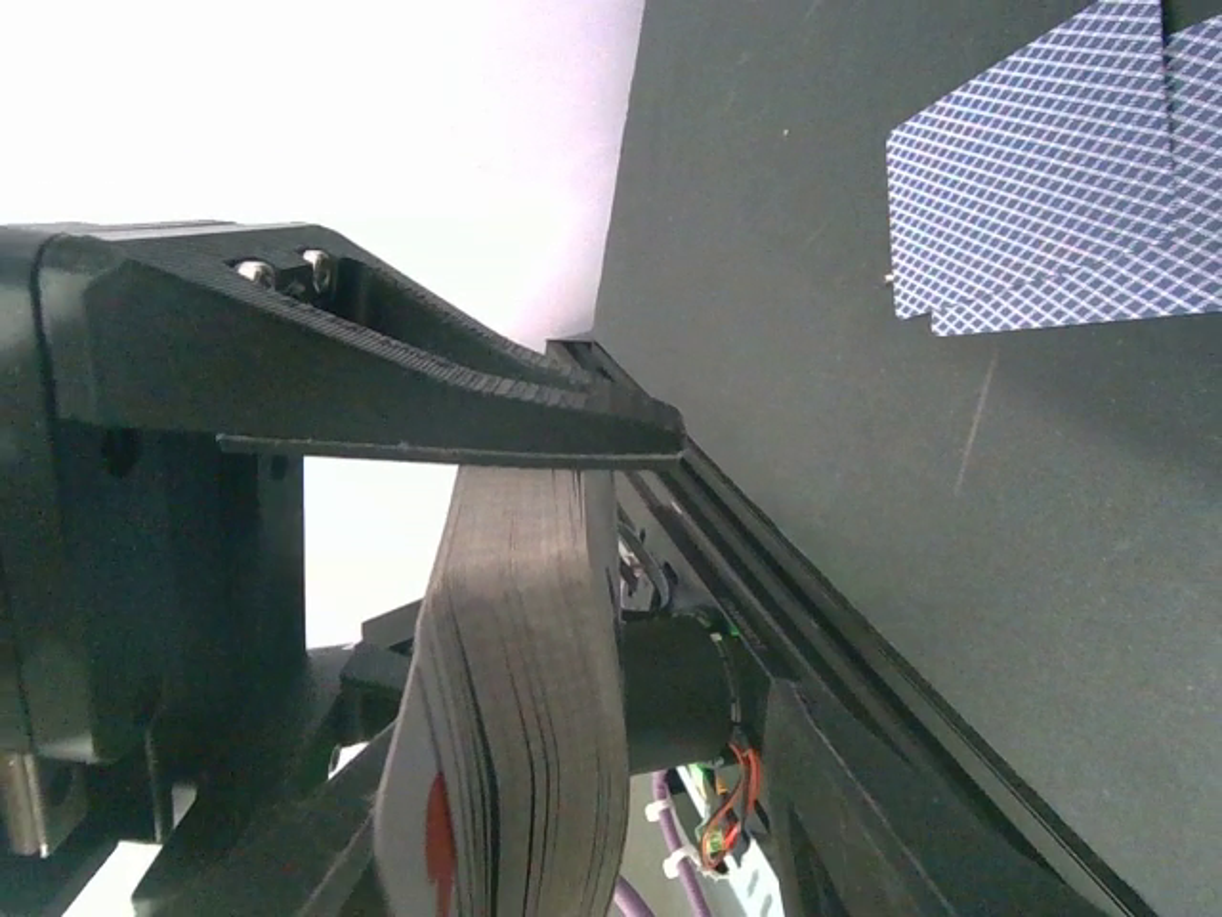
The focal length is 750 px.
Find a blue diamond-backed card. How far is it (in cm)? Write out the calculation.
Pixel: (1028, 180)
Opposite edges: (890, 212), (1167, 108)
Span in the image = sqrt((1167 - 890)^2 + (212 - 108)^2) = 296 px
Actual span ≈ 8.2 cm
Depth = focal length * actual span / span in the image = 750 * 8.2 / 296 = 20.8 cm
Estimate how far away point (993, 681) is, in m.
0.21
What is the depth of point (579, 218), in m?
0.53
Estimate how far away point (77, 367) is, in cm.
8.5
